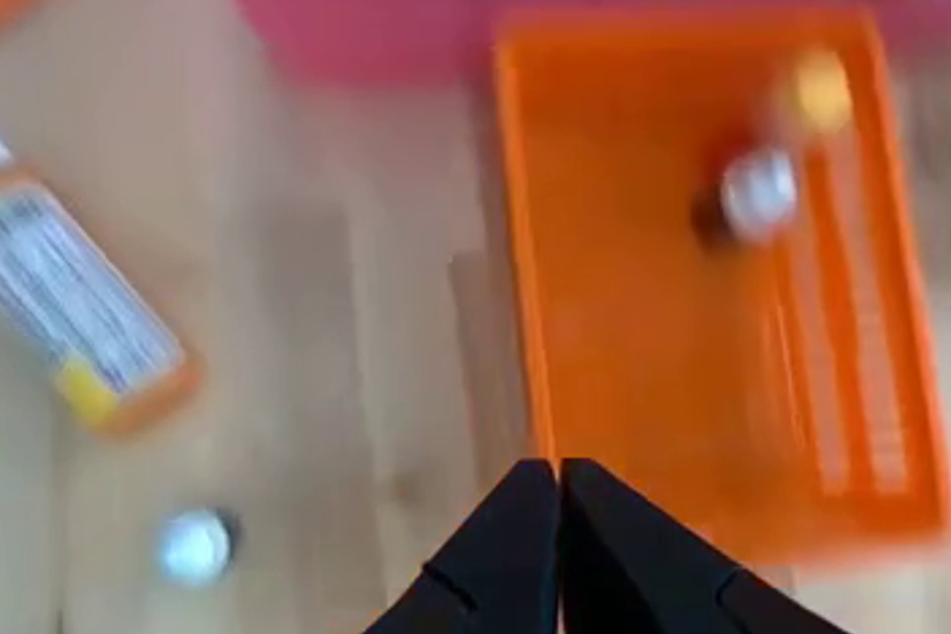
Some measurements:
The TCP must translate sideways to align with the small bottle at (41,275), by 12.9 cm to the left.
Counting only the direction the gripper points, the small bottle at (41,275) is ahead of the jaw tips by 12.9 cm.
